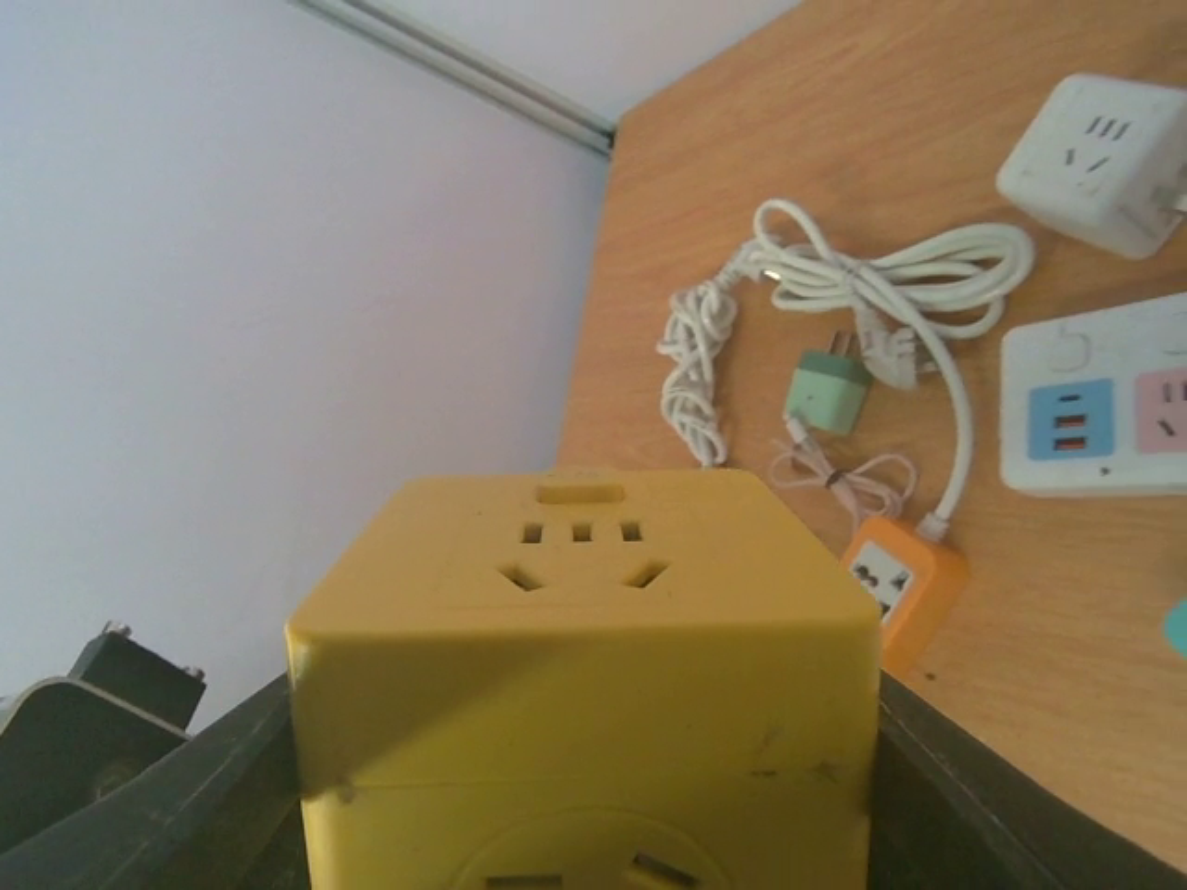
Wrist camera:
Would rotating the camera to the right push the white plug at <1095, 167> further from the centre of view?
no
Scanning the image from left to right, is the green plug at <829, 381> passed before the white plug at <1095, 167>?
yes
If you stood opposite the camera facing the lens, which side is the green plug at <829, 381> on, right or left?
left
